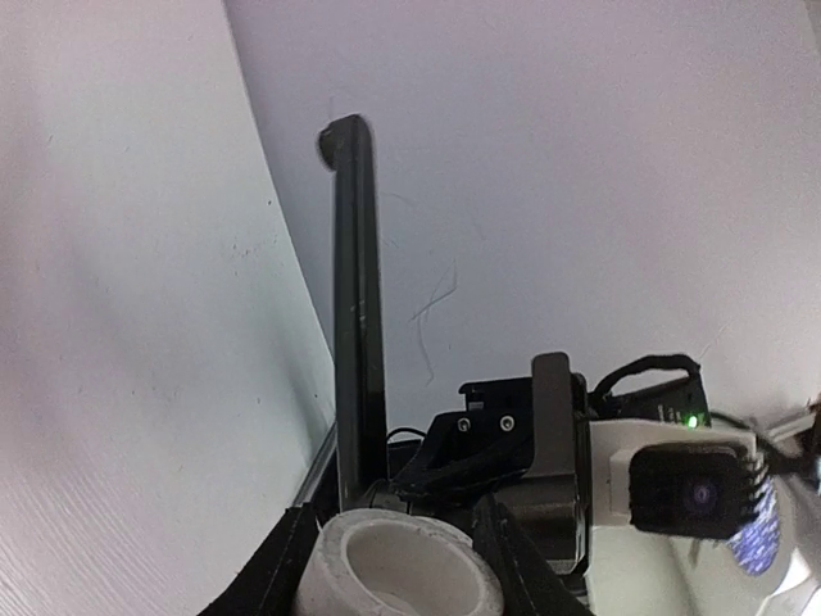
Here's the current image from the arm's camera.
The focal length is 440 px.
- Is the faucet to your left, gripper-wise?
- Yep
- Give the vertical distance between the gripper's pointing direction and the faucet in the hand-mounted camera view.
- 6 mm up
